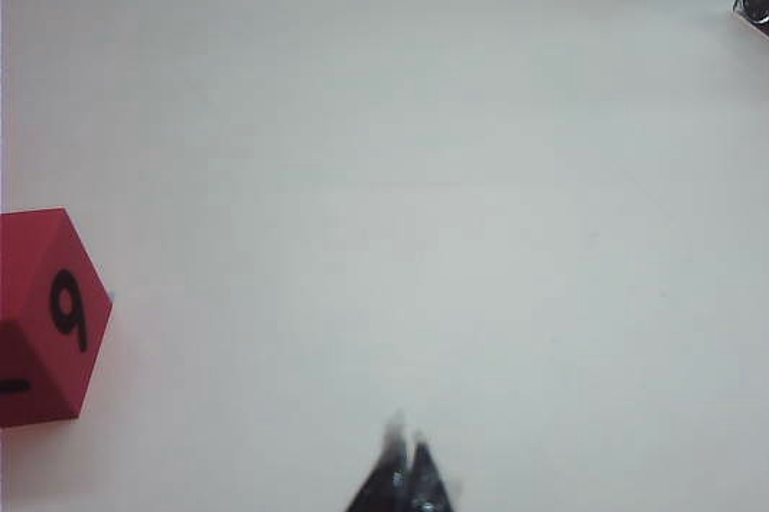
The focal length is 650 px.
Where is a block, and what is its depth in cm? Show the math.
Pixel: (55, 305)
Opposite edges: (55, 209), (55, 418)
Size in the image = 418 - 209 = 209 px
Actual size: about 7.0 cm
Depth = focal length * actual size / size in the image = 650 * 7.0 / 209 = 21.8 cm
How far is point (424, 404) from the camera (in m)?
0.23
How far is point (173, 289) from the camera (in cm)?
26.8
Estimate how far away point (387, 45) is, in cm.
44.5
